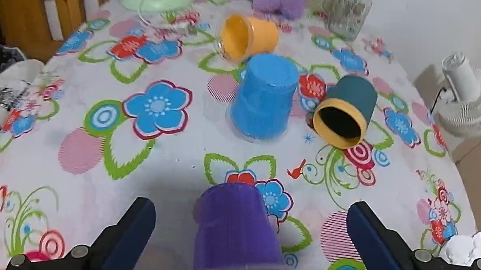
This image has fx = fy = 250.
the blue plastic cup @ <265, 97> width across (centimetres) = 5.8
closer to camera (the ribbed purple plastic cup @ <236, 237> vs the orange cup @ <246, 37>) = ribbed purple plastic cup
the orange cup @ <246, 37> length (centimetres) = 9.2
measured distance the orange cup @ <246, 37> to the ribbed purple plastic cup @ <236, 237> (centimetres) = 29.2
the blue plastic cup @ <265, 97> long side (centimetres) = 9.4
